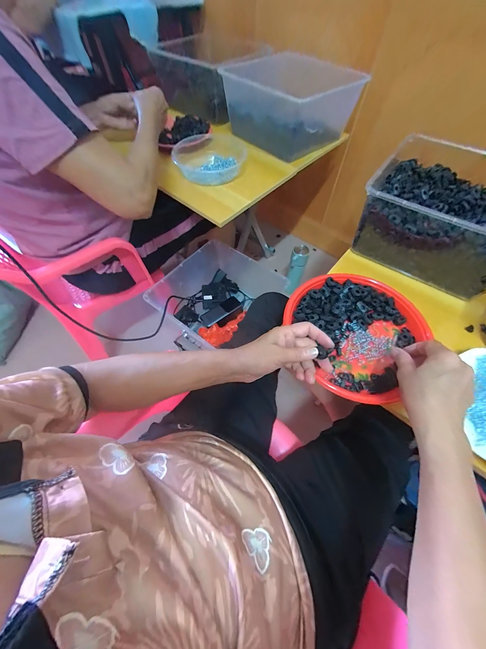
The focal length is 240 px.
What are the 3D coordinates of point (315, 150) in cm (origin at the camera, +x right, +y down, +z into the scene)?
(21.1, -50.5, 68.0)

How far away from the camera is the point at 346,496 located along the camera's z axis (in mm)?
384

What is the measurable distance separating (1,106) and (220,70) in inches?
22.66

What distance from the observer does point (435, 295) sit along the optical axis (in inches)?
18.66

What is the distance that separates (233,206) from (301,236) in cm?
75.2

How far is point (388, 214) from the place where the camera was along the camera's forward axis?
439mm

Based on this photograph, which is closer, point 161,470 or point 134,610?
point 134,610

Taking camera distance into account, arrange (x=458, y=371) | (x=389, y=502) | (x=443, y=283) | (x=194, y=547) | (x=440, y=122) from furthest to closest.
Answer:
(x=440, y=122)
(x=443, y=283)
(x=389, y=502)
(x=458, y=371)
(x=194, y=547)

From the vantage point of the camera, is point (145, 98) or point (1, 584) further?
point (145, 98)

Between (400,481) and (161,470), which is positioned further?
(400,481)

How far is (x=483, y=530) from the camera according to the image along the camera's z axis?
203 mm

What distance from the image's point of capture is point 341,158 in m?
0.919

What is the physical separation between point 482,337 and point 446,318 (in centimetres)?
6.1

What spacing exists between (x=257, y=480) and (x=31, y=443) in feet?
0.841

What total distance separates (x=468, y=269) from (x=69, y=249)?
2.633 ft

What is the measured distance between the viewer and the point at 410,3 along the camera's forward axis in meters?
0.590

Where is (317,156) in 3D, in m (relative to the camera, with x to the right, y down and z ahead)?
(0.215, -0.486, 0.682)

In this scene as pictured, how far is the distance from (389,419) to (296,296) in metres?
0.293

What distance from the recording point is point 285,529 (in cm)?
28.9

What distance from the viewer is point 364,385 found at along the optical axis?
0.372 metres

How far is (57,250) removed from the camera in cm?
53.5

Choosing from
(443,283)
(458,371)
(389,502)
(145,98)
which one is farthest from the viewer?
(145,98)

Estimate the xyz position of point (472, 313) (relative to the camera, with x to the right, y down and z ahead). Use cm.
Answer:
(43.9, -2.2, 45.2)
